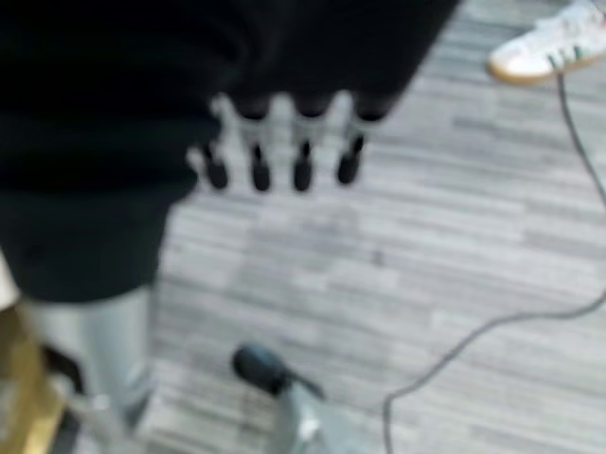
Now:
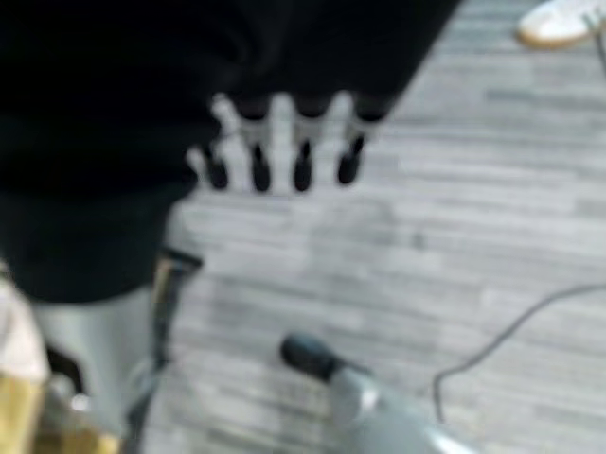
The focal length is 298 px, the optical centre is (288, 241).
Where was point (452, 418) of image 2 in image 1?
[397, 436]
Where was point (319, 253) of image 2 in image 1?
[281, 263]
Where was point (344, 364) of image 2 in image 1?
[294, 380]
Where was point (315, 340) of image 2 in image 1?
[269, 353]
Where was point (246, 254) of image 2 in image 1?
[205, 258]
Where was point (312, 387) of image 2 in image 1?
[261, 401]
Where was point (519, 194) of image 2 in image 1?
[474, 221]
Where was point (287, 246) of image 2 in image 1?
[249, 253]
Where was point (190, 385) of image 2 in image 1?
hidden
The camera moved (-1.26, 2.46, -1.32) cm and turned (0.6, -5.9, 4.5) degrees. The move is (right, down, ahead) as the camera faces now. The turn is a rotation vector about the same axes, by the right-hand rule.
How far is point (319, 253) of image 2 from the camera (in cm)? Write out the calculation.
Match in image 1: (281, 263)
Lens distortion: small
Corrected for the turn = (281, 263) rotated by (-0.6, 5.9, -4.5) degrees = (314, 265)
Shift in y = 265 − 253 = 12 px
Pixels from centre = 265 − 241 = 24 px
Depth = (focal length × move down − pixels from centre × move ahead) ÷ shift = (298 × 2.46 − 24 × (-1.32)) ÷ 12 = (733.08 − (-31.68)) ÷ 12 = 764.76 ÷ 12 = 63.7 cm
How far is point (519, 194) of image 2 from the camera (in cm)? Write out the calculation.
Match in image 1: (474, 221)
Lens distortion: small
Corrected for the turn = (474, 221) rotated by (-0.6, 5.9, -4.5) degrees = (517, 206)
Shift in y = 206 − 194 = 12 px
Pixels from centre = 206 − 241 = -35 px
Depth = (focal length × move down − pixels from centre × move ahead) ÷ shift = (298 × 2.46 − (-35) × (-1.32)) ÷ 12 = (733.08 − 46.2) ÷ 12 = 686.88 ÷ 12 = 57.2 cm
